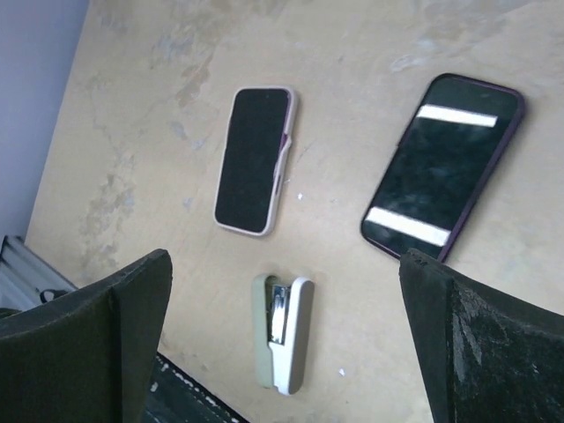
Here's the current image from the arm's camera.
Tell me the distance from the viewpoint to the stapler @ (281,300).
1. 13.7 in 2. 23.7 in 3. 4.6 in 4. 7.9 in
1.
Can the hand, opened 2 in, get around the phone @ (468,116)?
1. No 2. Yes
1.
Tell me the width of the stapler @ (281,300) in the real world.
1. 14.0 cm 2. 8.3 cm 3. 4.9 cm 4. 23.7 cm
3.
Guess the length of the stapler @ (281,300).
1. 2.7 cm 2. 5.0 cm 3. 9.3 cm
3.
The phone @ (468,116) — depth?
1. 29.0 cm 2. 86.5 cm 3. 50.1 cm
1.
